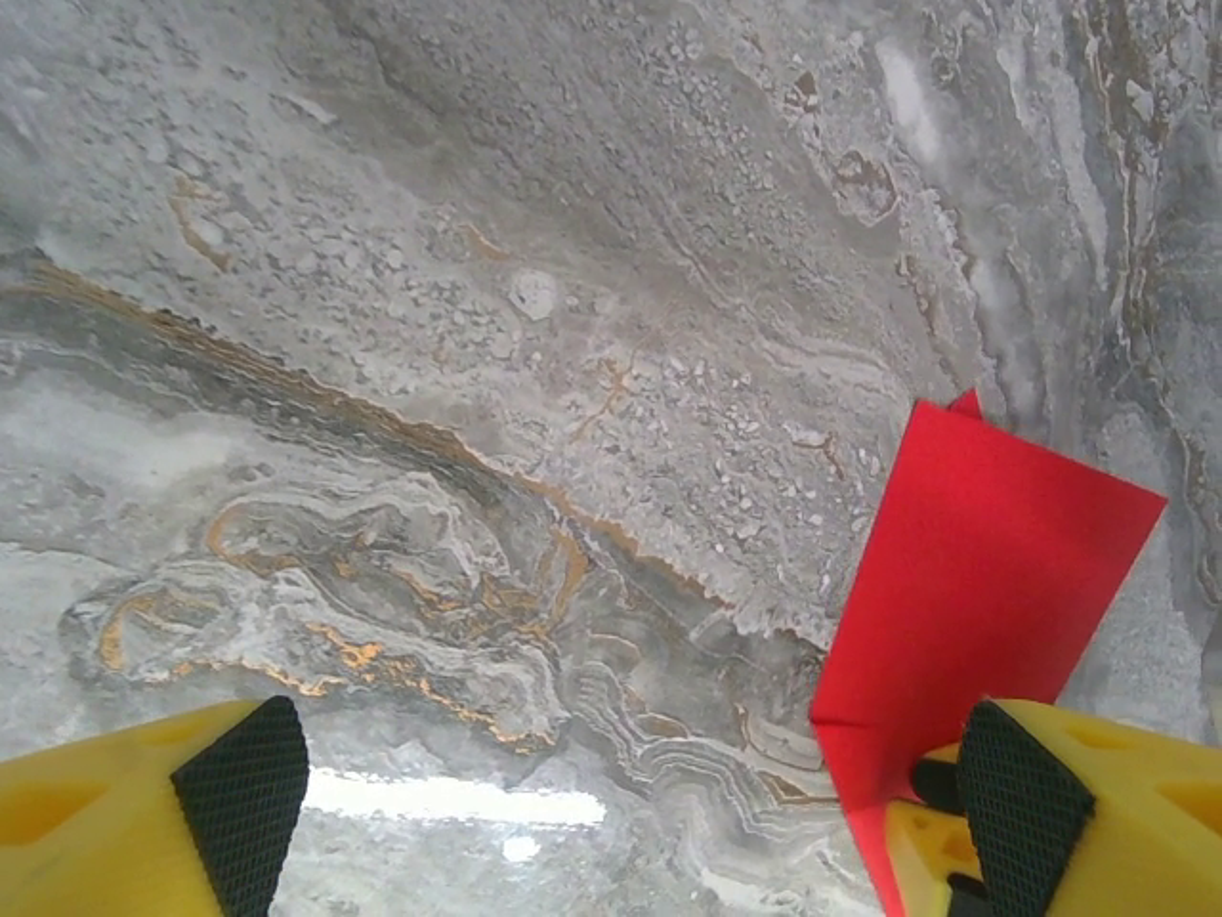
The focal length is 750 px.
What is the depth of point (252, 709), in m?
0.084
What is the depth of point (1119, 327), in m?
0.248
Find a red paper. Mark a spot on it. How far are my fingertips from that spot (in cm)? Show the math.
Where the fingertips would meet: pixel (631, 741), depth: about 9.3 cm
Red paper: pixel (1003, 545), depth: about 24.2 cm
Forward = object depth - fingertip depth = 24.2 - 9.3 = 14.9 cm
Right of the fingertips: about 12.3 cm
Down from the fingertips: about -0.7 cm
Straight-line distance = sqrt(forward^2 + right^2 + down^2) = sqrt(14.9^2 + 12.3^2 + (-0.7)^2) = 19.3 cm
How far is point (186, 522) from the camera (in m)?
0.139
